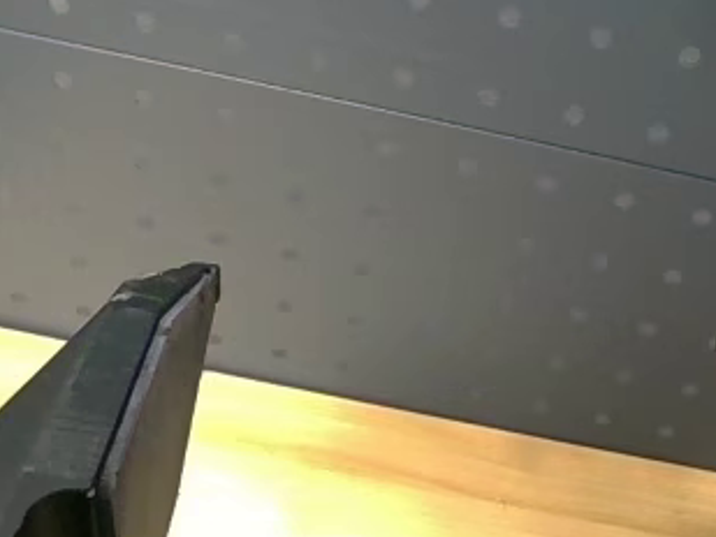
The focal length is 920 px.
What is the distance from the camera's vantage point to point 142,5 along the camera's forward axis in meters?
0.244

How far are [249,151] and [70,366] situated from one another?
18.1cm

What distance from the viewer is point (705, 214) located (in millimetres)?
263

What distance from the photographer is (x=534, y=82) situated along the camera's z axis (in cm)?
24.2

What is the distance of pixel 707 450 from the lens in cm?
32.8

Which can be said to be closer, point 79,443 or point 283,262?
point 79,443

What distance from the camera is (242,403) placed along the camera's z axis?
13.06 inches

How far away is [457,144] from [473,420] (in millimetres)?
120

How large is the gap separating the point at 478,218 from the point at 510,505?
10.0cm

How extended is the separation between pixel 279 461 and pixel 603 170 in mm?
146

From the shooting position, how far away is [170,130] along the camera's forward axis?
0.884 feet

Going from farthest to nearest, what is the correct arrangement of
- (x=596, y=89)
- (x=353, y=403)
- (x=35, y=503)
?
(x=353, y=403), (x=596, y=89), (x=35, y=503)

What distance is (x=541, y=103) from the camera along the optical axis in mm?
246

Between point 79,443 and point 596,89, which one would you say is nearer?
point 79,443

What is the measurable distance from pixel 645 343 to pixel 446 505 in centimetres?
8.6

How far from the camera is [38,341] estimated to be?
345 mm

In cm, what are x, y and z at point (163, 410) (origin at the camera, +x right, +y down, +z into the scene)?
(-2.1, 1.6, 10.2)

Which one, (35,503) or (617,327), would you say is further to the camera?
(617,327)

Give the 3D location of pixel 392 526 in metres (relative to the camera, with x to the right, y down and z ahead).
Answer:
(0.011, 0.084, 0.296)

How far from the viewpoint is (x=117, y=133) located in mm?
273

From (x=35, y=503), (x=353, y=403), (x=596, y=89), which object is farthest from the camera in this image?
(x=353, y=403)

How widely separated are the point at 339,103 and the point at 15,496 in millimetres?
190

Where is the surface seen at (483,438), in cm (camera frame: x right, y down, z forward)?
(4.5, 6.1, 32.3)
